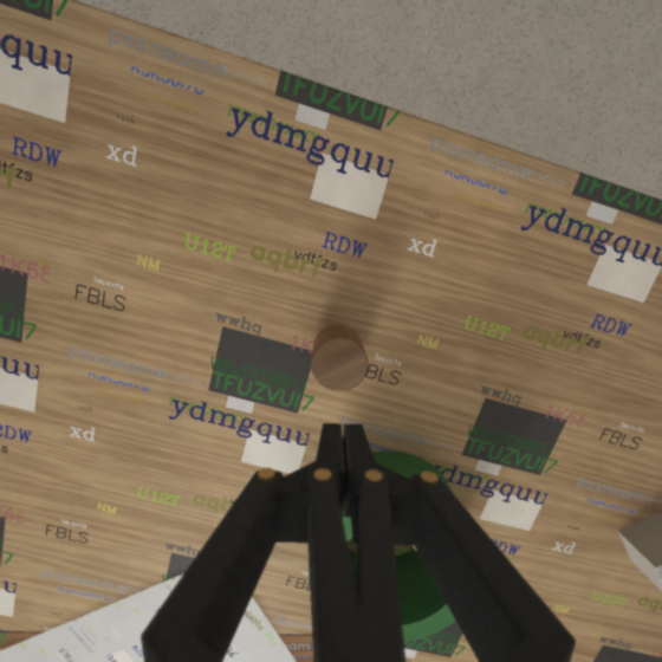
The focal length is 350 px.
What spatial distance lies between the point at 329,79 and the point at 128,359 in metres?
0.833

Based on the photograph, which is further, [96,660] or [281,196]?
[96,660]

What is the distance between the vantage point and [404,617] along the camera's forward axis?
218mm

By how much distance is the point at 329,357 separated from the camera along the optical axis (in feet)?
0.622

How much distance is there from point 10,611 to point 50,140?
337mm

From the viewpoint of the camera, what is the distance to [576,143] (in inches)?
33.10

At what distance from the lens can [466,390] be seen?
0.231m

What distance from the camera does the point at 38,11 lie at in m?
0.177

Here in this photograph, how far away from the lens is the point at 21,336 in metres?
0.216

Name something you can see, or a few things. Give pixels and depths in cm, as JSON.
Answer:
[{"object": "cylinder", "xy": [338, 358], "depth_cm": 19.0}]

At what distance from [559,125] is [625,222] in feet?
2.745

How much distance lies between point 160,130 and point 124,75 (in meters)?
0.030

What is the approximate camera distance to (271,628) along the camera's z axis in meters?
0.273

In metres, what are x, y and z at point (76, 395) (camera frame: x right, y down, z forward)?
(-0.163, 0.041, 0.226)

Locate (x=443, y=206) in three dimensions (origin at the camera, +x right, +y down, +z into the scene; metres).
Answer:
(0.065, -0.072, 0.203)

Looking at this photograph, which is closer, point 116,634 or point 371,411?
point 371,411

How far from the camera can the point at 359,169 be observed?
0.648 feet

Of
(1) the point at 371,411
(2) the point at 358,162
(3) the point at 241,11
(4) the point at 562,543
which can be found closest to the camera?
(2) the point at 358,162
